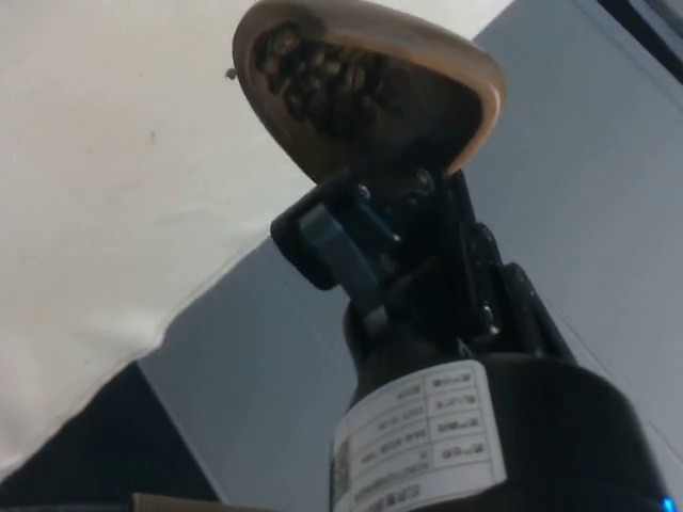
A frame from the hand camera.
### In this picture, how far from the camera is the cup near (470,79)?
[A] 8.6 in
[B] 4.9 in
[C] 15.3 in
[A] 8.6 in

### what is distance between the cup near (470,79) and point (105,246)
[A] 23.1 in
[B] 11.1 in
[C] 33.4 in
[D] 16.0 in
[D] 16.0 in

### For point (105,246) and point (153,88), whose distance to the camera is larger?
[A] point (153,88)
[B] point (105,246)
[B] point (105,246)

